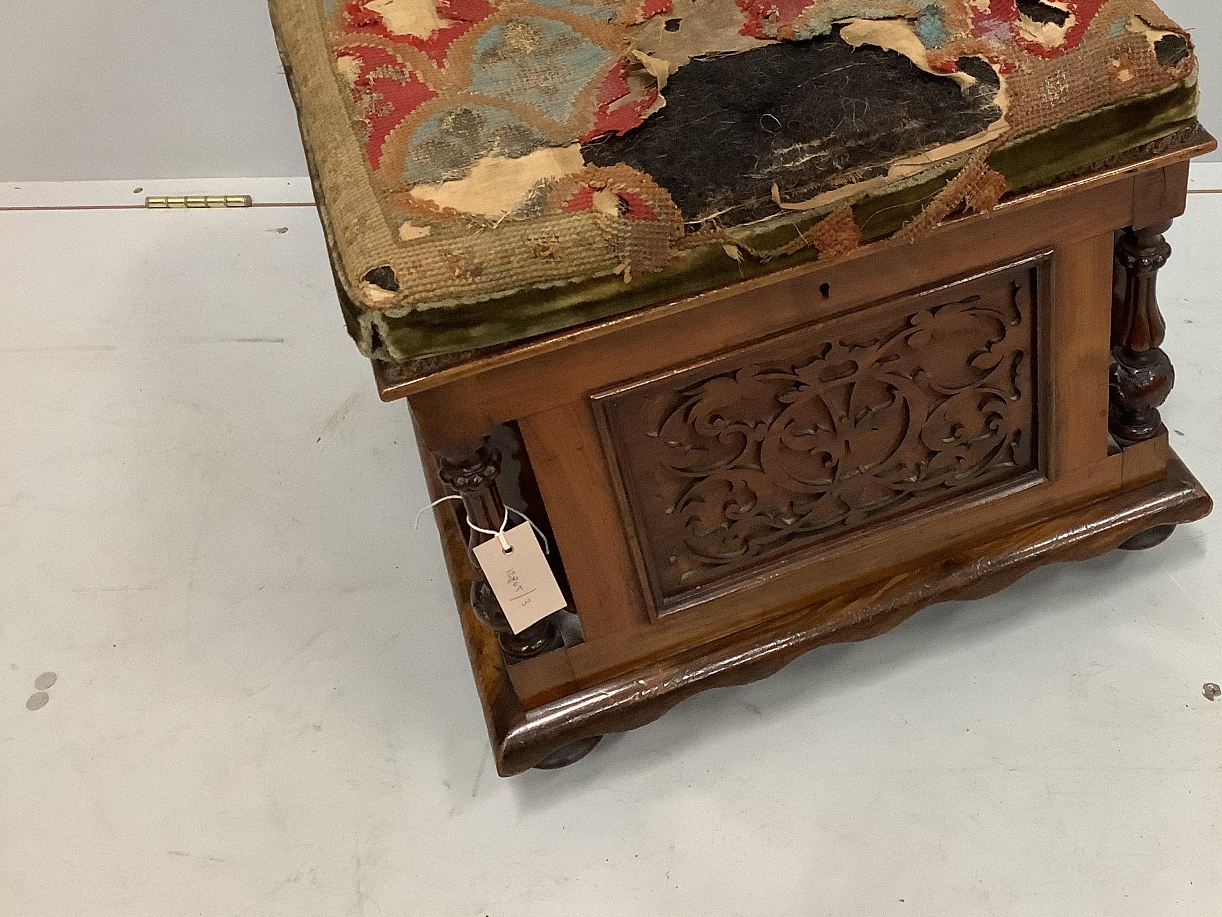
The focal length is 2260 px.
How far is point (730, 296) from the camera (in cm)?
109.6
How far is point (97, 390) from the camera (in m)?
1.470
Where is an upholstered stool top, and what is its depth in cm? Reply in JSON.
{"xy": [688, 55], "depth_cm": 112.9}
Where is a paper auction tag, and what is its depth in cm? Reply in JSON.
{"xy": [519, 577], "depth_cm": 114.5}
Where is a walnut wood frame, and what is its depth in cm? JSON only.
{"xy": [862, 548], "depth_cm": 124.2}
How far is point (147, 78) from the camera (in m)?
1.576
